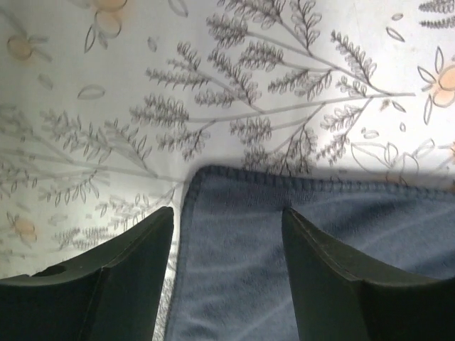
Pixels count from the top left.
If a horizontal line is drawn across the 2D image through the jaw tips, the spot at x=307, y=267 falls below it.
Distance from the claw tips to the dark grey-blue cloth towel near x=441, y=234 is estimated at 12.2 centimeters.
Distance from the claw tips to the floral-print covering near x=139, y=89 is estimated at 6.9 centimeters.
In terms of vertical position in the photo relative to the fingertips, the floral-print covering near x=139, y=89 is further up.
